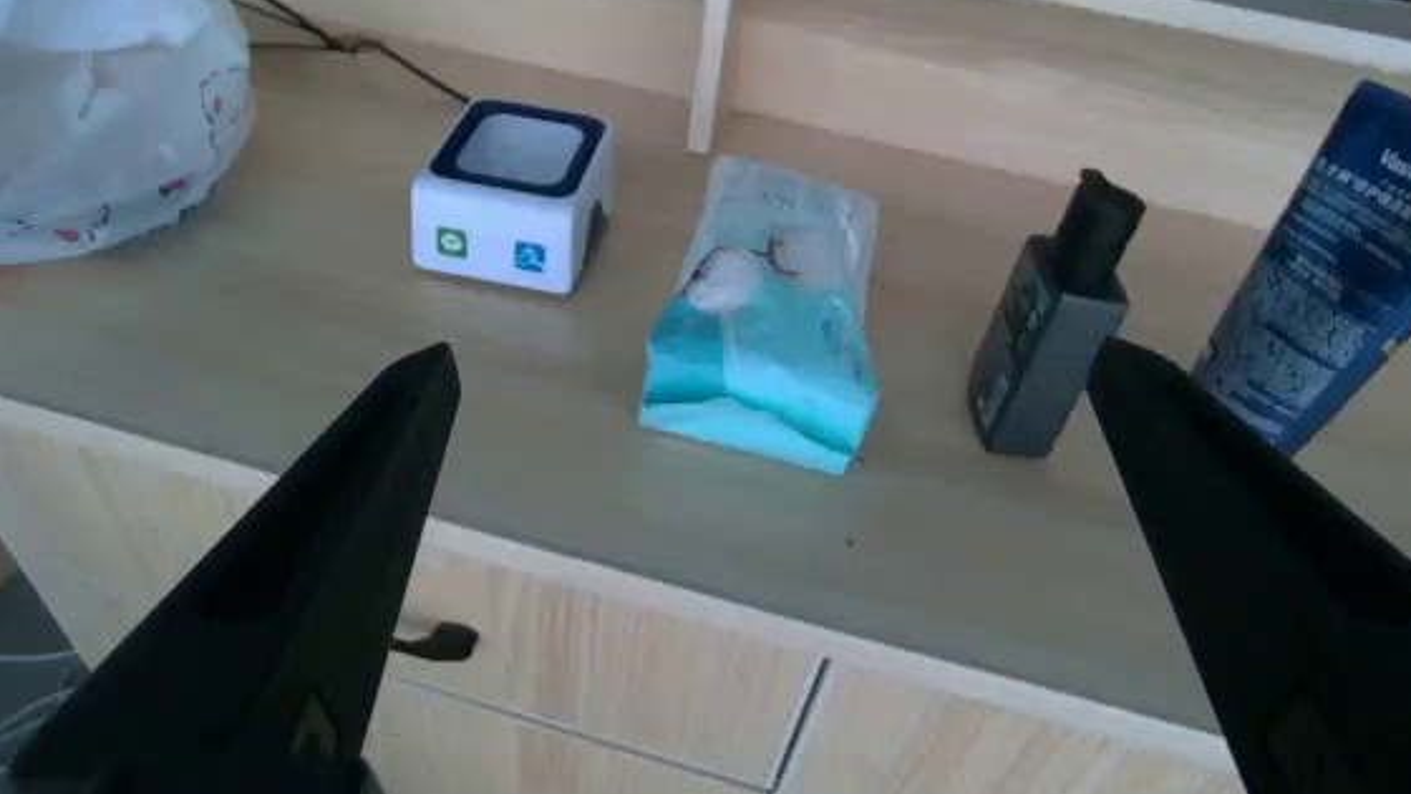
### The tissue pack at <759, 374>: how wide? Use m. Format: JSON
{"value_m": 0.092}

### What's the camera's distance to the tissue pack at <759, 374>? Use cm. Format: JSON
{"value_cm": 37.4}

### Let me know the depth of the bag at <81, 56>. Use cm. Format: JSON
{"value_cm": 60.5}

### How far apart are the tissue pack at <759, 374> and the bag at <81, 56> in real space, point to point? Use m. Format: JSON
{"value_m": 0.594}

